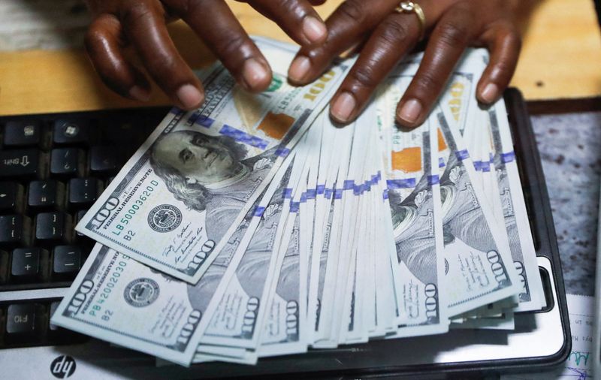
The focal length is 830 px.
The keyboard key located at x=71, y=131: how long? (Unit: mm)
=> 19 millimeters
Between the us dollar banknote located at x=205, y=170 and the fanned banknotes, who has larger size in reality?
=> The fanned banknotes
